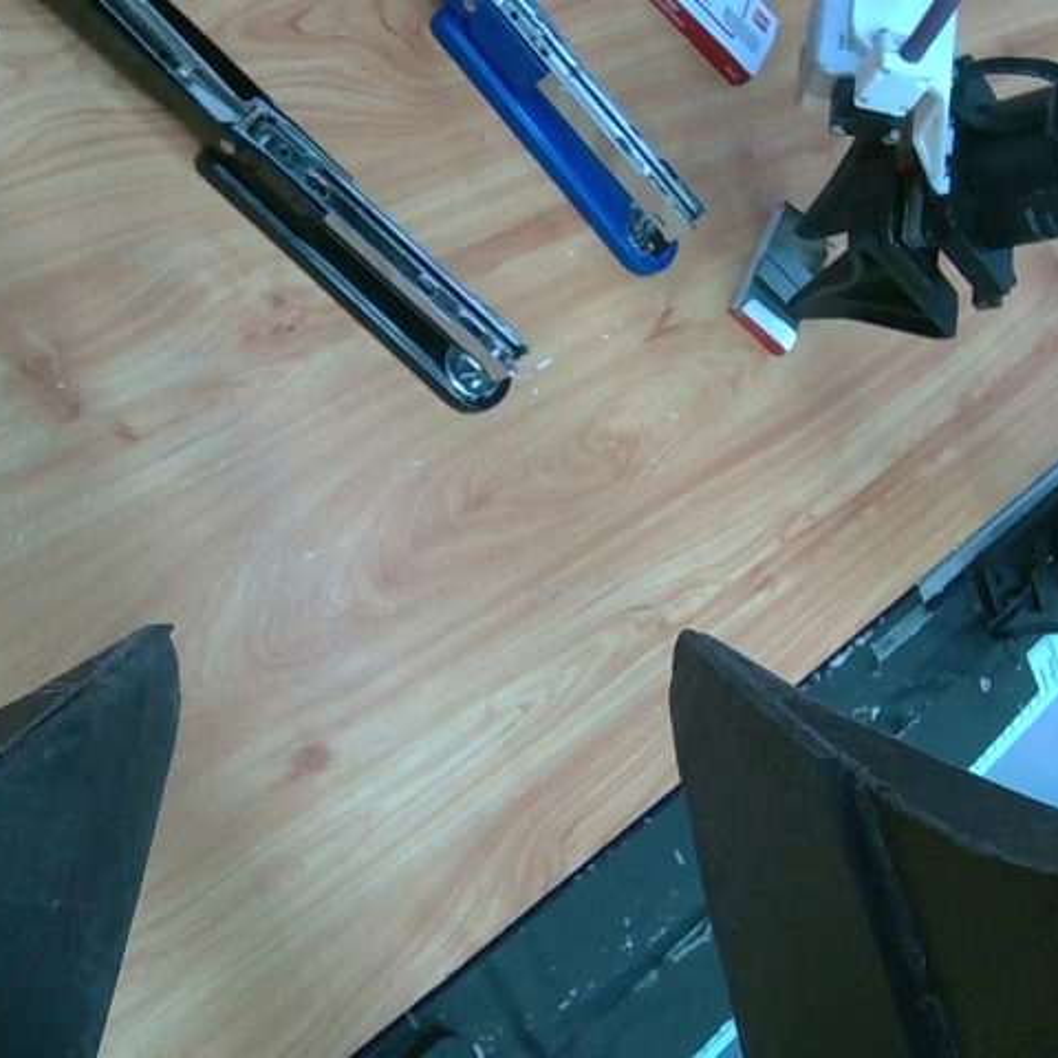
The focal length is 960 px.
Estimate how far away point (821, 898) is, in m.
0.093
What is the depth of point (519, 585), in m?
0.419
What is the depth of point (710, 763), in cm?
12.8
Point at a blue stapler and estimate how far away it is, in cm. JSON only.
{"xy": [638, 203], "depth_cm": 43.1}
